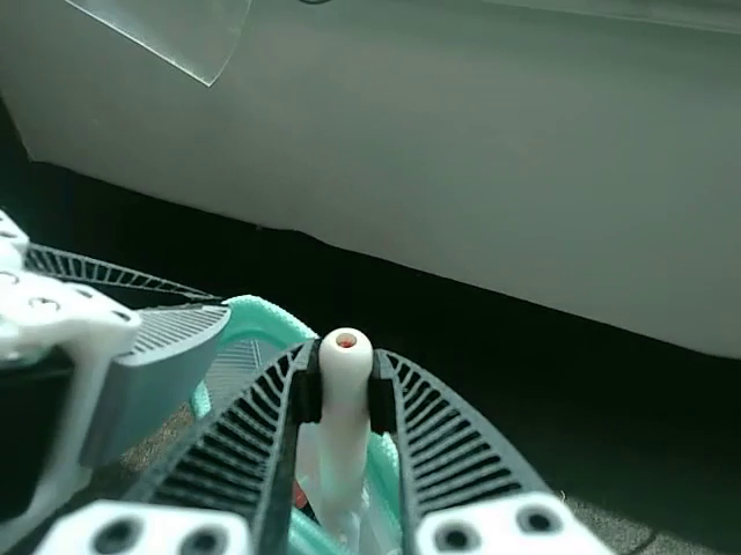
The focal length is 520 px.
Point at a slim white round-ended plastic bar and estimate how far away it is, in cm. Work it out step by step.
Pixel: (345, 349)
Endpoints: (317, 439), (367, 440)
Size in the image = √((367 - 317)² + (440 - 439)²) = 50 px
Actual size ≈ 1.2 cm
Distance from the camera = focal length × actual size / size in the image = 520 × 1.2 / 50 = 12.5 cm
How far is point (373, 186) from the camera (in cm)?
36.9
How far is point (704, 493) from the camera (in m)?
0.34
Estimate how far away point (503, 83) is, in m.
0.30
